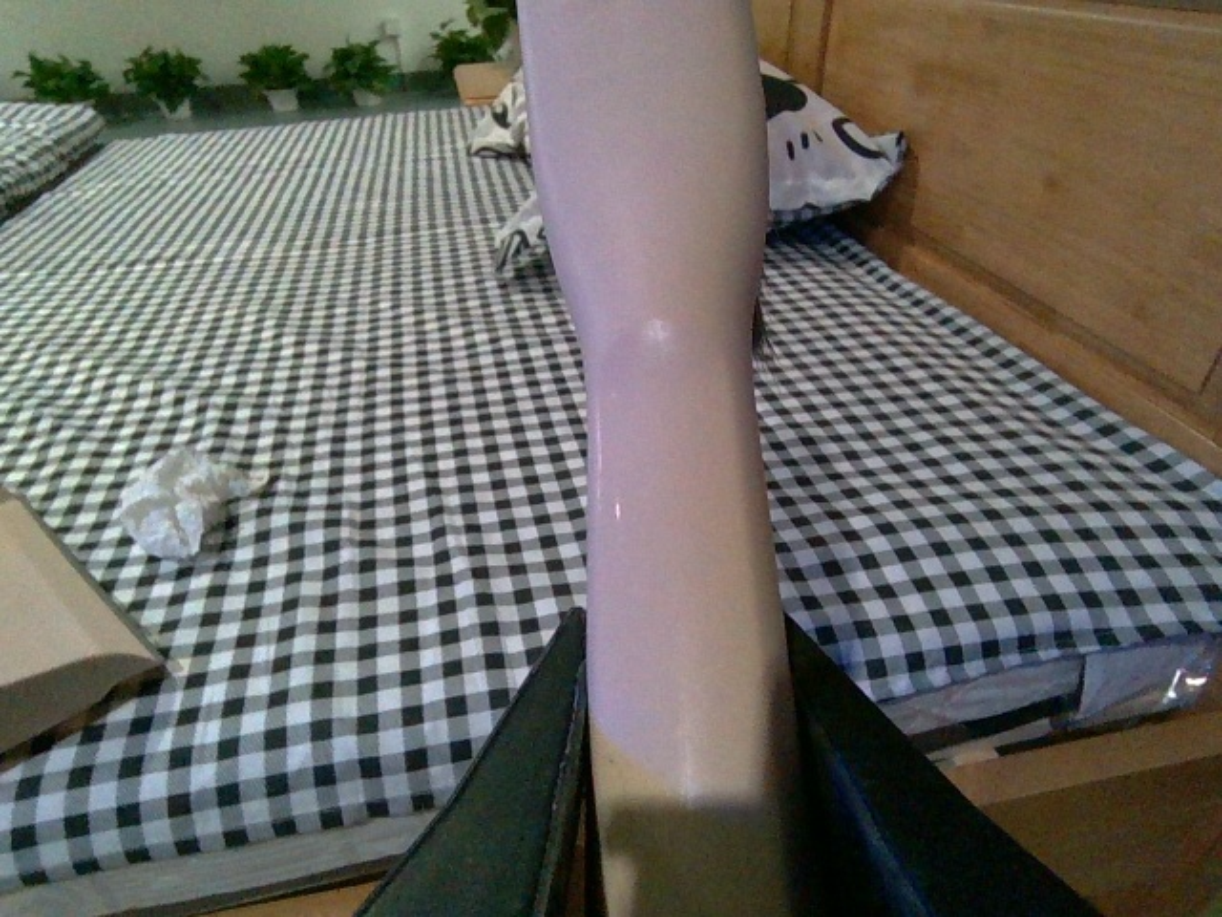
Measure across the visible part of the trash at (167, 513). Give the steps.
Real size: about 6.8 cm
Edges: (138, 544), (218, 462)
Size in pixels = sqrt((218 - 138)^2 + (544 - 462)^2) = 115 px
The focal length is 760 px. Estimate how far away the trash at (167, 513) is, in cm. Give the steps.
Distance from the camera = focal length * real size / size in pixels = 760 * 6.8 / 115 = 44.9 cm
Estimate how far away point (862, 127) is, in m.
0.833
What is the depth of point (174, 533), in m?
0.439
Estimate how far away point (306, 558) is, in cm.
44.9
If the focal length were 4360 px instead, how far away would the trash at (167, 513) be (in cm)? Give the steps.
Distance from the camera = focal length * real size / size in pixels = 4360 * 6.8 / 115 = 257.8 cm
